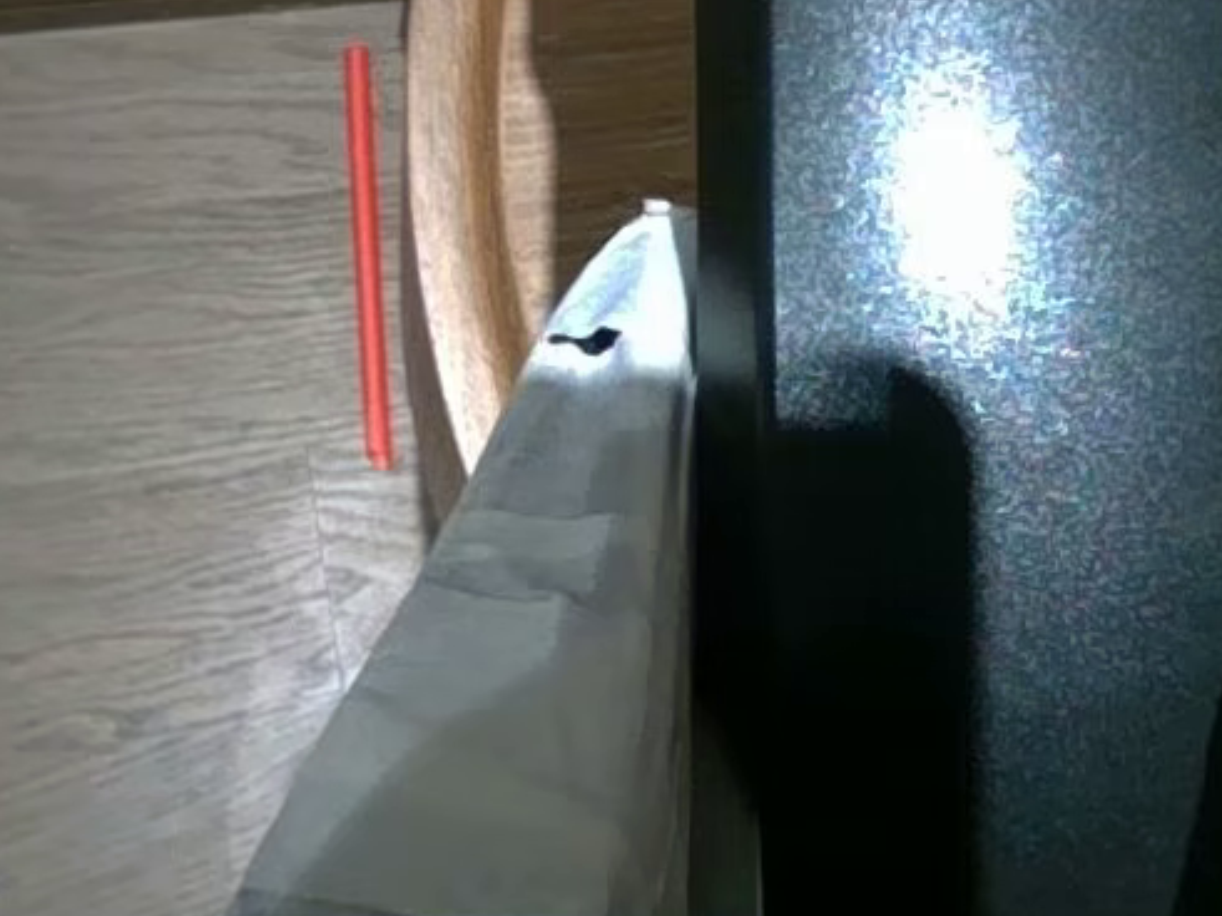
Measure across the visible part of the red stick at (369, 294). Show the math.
Real size ≈ 23.8 cm
Endpoints: (355, 43), (379, 468)
Apparent size = √((379 - 355)² + (468 - 43)²) = 426 px
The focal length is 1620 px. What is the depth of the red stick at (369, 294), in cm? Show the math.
Distance from the camera = focal length · real size / apparent size = 1620 · 23.8 / 426 = 90.5 cm
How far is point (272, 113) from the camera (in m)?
0.864
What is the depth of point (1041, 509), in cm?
9.0
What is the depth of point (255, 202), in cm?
84.7
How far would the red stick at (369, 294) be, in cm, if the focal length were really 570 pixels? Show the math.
Distance from the camera = focal length · real size / apparent size = 570 · 23.8 / 426 = 31.8 cm
